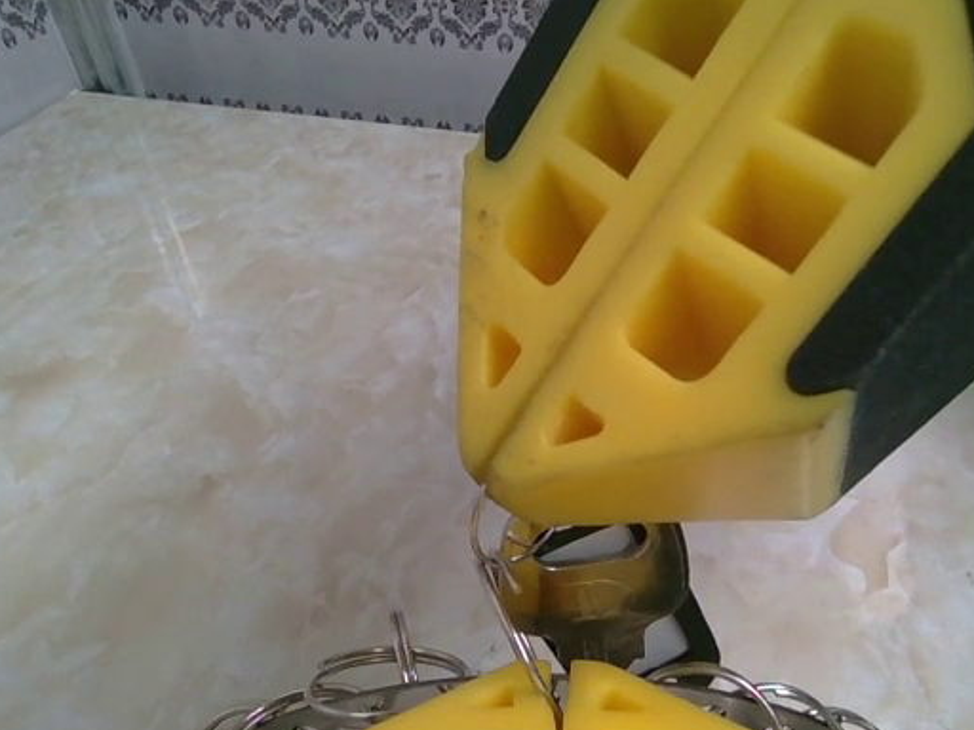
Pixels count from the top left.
How far apart sideways are the gripper tips and the key, and in what direction?
3 millimeters right
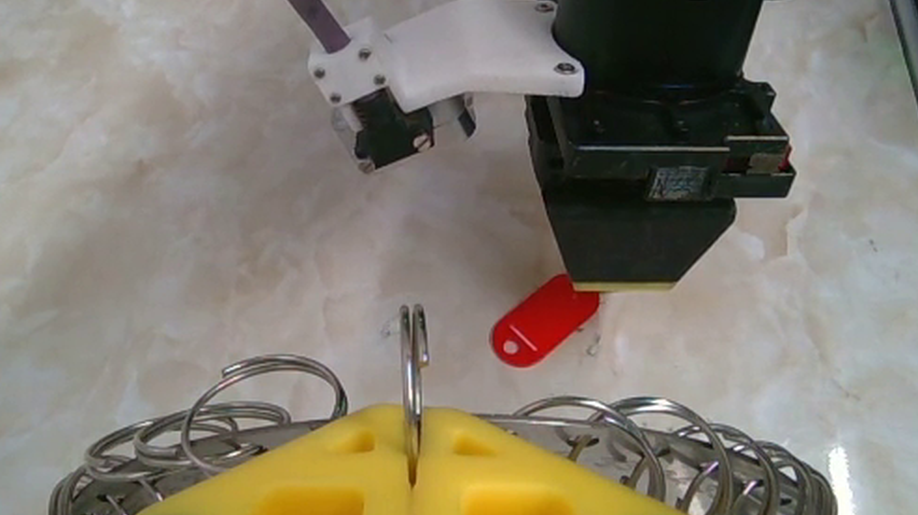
How far apart sideways are the gripper tips and the red-tagged key, and in what direction?
[a] 54 millimeters left
[b] 54 millimeters right
[b]
